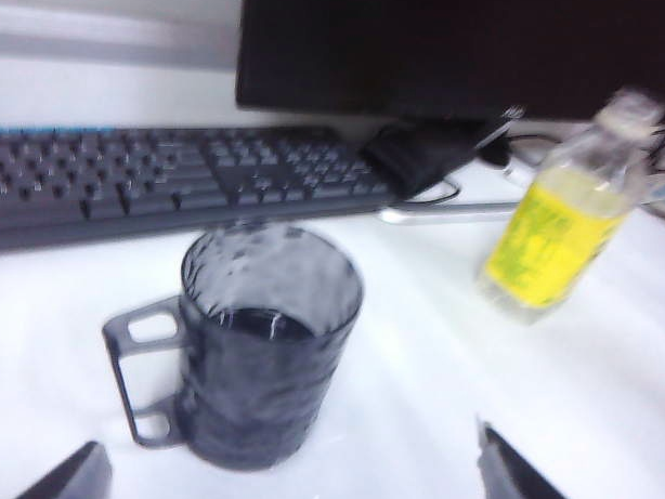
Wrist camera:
Along the camera's viewing axis, the cup at (x=266, y=344) is 17.7 cm out.
The distance from the surface at (x=610, y=225) to the surface at (x=20, y=318) is 35.6 cm.
From where the picture was taken, the surface at (x=20, y=318) is about 27.5 cm away.
